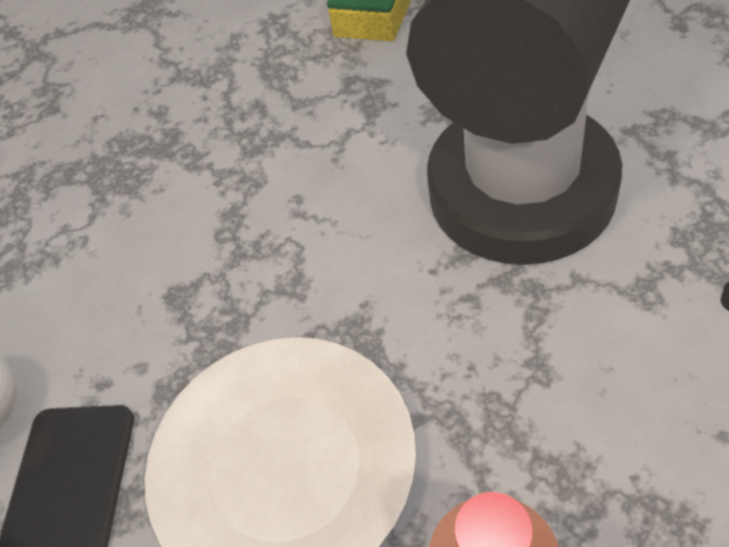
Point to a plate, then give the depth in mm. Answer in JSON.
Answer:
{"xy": [282, 452], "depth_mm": 485}

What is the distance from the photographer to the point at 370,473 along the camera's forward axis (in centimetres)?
46.4

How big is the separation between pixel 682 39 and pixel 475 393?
37.4 centimetres

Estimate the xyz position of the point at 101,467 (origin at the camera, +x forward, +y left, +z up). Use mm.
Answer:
(492, 164, -121)

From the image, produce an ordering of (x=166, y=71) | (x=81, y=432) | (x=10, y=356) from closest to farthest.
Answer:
(x=81, y=432)
(x=10, y=356)
(x=166, y=71)

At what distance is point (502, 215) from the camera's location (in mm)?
529

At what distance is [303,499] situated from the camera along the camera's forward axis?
465 mm

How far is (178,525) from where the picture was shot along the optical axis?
1.492 feet

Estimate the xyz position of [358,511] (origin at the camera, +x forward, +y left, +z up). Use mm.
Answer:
(451, 3, -137)

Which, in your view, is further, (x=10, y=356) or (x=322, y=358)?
(x=10, y=356)

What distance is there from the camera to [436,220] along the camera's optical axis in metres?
0.573

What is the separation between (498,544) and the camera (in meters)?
0.303

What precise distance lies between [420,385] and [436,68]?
19.7 cm

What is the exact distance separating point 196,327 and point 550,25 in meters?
0.313

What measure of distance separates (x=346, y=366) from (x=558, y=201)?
0.181 meters

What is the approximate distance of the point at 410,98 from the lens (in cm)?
66.0

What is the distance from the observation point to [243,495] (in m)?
0.472

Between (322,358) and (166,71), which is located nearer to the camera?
(322,358)
